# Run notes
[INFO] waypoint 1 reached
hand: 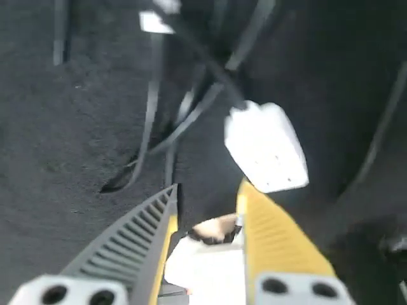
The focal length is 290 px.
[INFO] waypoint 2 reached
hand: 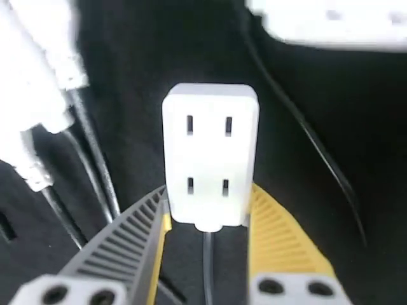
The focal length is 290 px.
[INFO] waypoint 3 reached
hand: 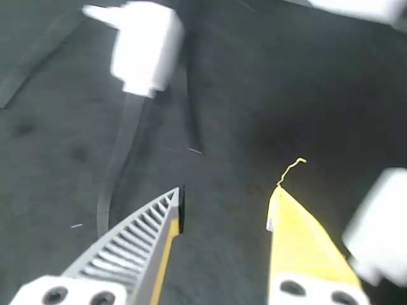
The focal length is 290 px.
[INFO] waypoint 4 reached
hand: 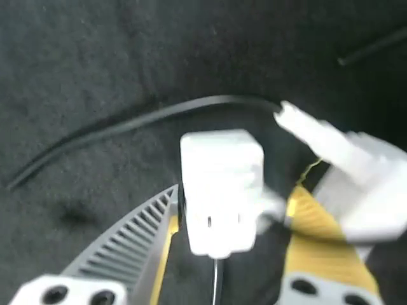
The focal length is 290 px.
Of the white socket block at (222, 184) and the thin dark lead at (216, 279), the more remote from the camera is the thin dark lead.
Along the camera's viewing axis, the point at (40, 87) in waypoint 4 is 0.110 m out.
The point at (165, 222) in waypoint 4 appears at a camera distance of 0.105 m.
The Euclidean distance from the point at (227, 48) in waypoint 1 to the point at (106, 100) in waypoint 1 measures 0.063 m.
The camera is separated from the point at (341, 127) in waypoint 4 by 0.117 m.
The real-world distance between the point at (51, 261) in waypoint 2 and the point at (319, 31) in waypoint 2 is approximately 0.181 m.
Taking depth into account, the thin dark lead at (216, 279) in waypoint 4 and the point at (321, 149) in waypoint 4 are 0.093 m apart.
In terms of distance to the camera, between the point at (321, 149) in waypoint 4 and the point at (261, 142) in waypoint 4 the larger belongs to the point at (261, 142) in waypoint 4.
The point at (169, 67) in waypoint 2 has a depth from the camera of 0.125 m.
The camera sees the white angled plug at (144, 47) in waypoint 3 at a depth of 0.182 m.
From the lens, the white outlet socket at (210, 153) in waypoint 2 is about 0.105 m away.
